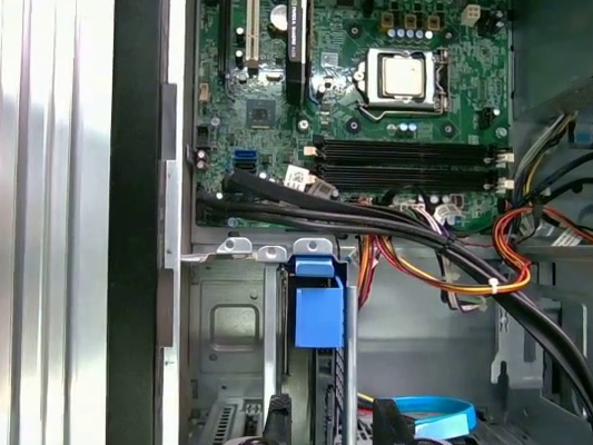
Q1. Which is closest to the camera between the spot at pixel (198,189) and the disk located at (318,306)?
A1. disk located at (318,306)

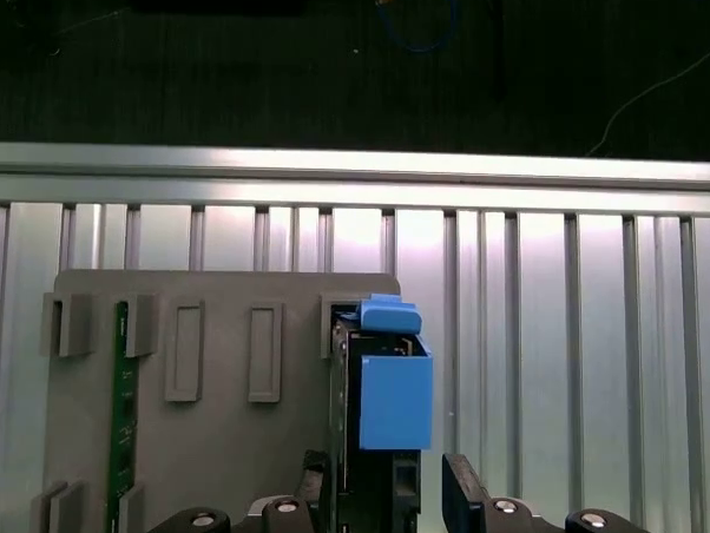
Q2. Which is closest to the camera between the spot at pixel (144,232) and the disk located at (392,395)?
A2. disk located at (392,395)

